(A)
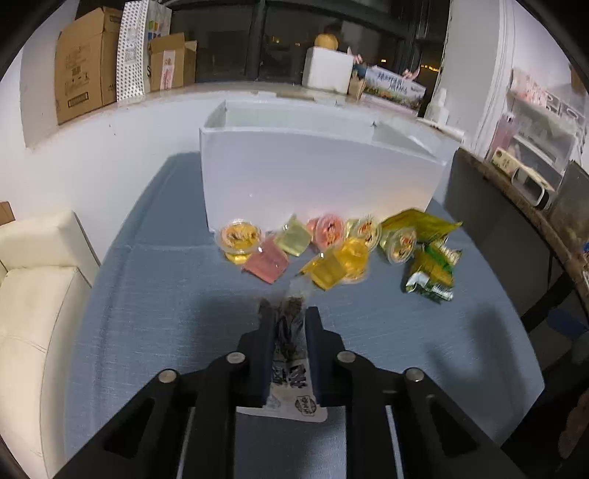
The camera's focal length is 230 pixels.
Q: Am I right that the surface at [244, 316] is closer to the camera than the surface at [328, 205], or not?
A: Yes
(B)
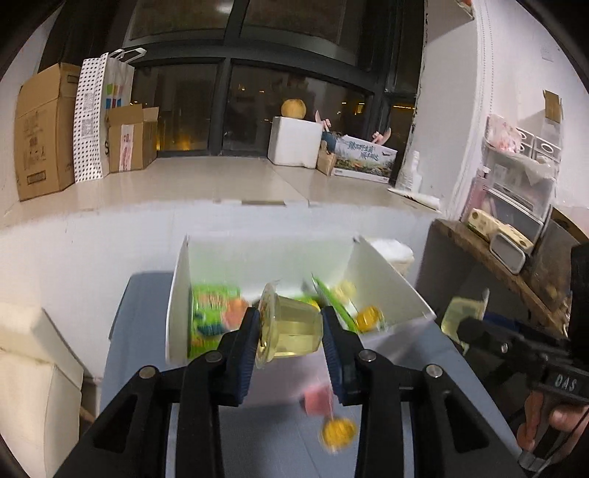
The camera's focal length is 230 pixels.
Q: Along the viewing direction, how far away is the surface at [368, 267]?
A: 36.1 centimeters
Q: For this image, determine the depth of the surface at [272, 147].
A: 77.0 centimeters
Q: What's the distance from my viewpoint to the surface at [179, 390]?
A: 6.3 centimeters
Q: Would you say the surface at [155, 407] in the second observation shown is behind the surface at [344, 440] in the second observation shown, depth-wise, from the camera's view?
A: No
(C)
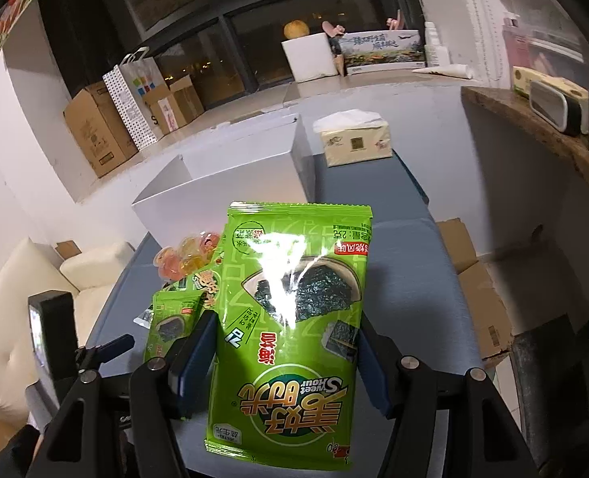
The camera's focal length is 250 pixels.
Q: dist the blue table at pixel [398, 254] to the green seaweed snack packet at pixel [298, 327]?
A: 21.4 centimeters
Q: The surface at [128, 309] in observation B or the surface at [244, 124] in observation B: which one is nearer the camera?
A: The surface at [128, 309] in observation B
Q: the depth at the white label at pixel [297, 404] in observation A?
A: 10.9 centimeters
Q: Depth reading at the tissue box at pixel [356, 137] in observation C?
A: 42.9 centimeters
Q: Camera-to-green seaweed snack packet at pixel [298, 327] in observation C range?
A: 10.5 centimeters
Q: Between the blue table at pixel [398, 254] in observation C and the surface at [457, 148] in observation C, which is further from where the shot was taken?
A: The surface at [457, 148] in observation C
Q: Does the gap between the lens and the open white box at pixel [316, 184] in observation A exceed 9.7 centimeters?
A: Yes
